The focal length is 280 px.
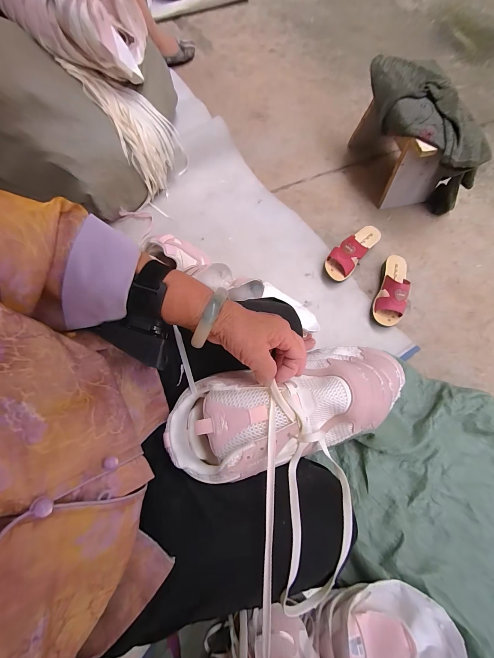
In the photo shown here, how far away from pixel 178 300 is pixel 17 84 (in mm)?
824

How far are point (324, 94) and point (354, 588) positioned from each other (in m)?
1.552

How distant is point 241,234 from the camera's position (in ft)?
2.873

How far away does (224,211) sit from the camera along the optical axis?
0.908m

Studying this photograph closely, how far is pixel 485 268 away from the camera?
0.883m

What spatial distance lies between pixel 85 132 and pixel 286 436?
899 millimetres

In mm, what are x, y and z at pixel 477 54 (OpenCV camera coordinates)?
(967, -1155, 1195)

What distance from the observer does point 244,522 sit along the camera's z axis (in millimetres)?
290

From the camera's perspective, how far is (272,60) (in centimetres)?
117.0

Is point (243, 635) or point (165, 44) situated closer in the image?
point (243, 635)

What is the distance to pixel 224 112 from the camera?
1085 millimetres

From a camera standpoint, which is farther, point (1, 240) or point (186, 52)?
point (186, 52)

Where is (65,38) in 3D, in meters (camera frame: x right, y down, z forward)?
(-0.453, -0.726, 0.700)

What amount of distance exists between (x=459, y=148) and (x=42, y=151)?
103.5 centimetres

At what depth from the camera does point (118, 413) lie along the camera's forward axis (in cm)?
23.8

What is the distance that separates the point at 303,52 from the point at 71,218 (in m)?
1.461

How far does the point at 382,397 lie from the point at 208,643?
672mm

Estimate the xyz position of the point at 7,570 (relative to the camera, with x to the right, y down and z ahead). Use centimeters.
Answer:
(-13.6, 13.8, 15.7)

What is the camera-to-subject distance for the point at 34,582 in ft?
0.556

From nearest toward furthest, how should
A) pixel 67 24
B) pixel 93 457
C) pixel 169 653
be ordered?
pixel 93 457 → pixel 169 653 → pixel 67 24

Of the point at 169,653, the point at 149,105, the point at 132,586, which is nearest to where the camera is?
the point at 132,586

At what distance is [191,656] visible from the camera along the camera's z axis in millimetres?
566

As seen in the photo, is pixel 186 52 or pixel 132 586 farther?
pixel 186 52
